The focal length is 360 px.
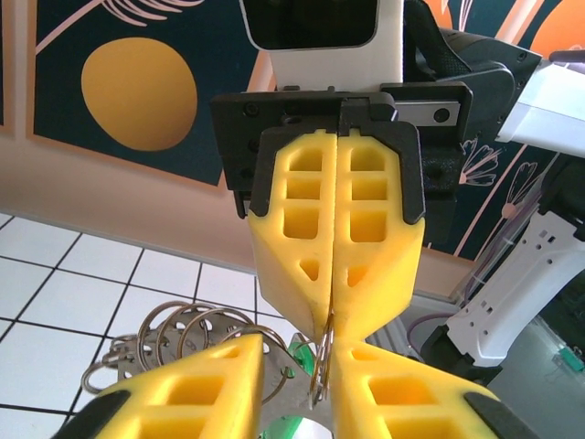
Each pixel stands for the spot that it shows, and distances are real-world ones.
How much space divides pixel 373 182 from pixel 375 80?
0.182ft

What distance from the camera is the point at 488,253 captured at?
797mm

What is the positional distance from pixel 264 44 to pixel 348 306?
0.301ft

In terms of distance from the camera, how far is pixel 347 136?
121 mm

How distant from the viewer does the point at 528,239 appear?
1.352 feet

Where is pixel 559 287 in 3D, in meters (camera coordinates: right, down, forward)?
(0.302, 0.074, 0.401)

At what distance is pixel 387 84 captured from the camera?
0.144 meters

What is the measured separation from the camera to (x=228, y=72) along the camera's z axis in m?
0.571

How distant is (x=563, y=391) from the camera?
0.712 meters

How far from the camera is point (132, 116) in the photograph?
1.935 ft

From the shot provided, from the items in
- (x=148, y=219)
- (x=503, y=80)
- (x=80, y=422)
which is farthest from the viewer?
(x=148, y=219)

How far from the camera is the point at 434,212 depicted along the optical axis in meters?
0.158

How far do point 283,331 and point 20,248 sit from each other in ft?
1.339

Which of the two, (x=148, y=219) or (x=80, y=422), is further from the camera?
(x=148, y=219)

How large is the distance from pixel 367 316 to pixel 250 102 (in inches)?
3.58

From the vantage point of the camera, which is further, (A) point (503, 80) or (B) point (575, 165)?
(B) point (575, 165)

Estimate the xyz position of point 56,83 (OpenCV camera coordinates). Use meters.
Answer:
(-0.363, -0.213, 0.554)
